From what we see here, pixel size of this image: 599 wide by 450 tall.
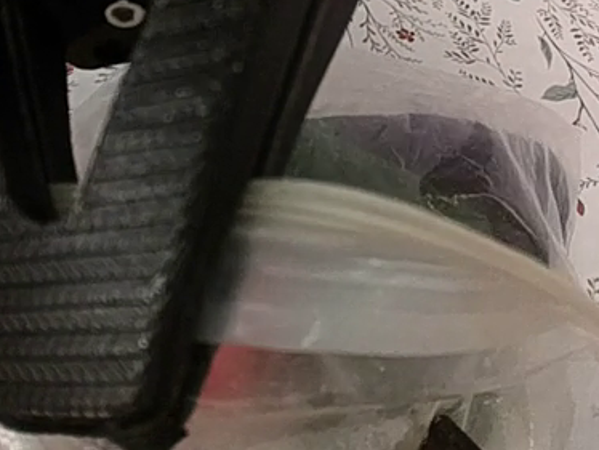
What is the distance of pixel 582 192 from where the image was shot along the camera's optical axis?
28.2 centimetres

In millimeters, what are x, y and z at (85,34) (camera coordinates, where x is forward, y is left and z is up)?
(78, 34, 30)

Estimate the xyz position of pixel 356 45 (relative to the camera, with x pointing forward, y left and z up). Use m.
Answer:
(0.339, -0.038, 0.115)

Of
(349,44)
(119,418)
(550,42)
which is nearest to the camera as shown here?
(119,418)

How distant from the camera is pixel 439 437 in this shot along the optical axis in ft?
0.290

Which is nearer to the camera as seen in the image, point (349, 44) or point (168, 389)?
point (168, 389)

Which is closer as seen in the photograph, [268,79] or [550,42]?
[268,79]

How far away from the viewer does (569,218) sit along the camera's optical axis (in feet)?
0.884

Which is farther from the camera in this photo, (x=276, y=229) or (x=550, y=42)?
(x=550, y=42)

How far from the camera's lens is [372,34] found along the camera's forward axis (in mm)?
348

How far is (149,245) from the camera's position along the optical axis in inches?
1.35

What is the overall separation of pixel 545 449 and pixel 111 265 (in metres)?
0.214

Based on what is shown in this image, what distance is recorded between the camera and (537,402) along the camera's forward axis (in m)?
0.205

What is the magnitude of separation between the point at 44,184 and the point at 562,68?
1.280 feet

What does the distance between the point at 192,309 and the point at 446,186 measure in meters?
0.250

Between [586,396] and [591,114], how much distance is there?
199mm

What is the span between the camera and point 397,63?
33.1cm

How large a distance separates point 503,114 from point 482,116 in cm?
1.6

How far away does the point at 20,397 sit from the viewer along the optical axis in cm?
3.3

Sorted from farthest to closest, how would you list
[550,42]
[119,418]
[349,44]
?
[550,42] > [349,44] > [119,418]

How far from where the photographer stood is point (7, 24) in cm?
5.0

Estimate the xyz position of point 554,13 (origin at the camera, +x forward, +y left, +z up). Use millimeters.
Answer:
(398, -216, 171)
